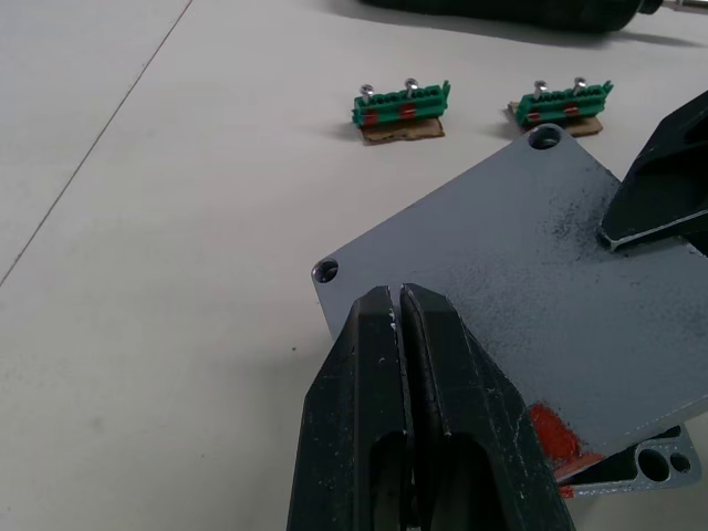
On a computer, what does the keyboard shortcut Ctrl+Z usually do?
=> Undoes the last action.
How far is the point at (531,287) from me, looking through this camera?
=> 102 mm
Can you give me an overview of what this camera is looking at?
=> A pale work surface holds a flat grey plate with holes near its corners and a patch of red near its lower edge. Behind it are two small green parts with red marks and silver screws, each on a piece of brown material. Black gripper fingers reach in from the bottom, and other dark objects show at the top and right edges.
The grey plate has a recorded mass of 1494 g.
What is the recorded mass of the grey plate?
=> 1494 g
camera to the surface at (24,426) distance pls
=> 146 mm
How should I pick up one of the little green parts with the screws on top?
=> Grip it gently by its sides, avoiding the screws.
